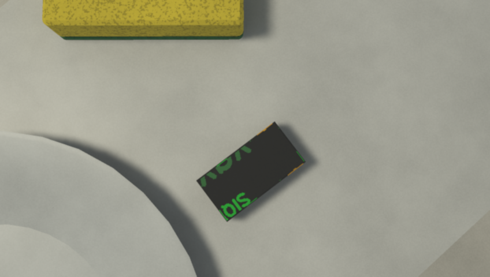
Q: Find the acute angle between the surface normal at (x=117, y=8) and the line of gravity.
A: 0°
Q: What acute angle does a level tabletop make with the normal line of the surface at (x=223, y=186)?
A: 90°
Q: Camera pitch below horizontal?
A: 85°
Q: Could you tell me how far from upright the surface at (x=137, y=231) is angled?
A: 72°
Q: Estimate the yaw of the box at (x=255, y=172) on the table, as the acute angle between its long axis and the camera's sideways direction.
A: 37°
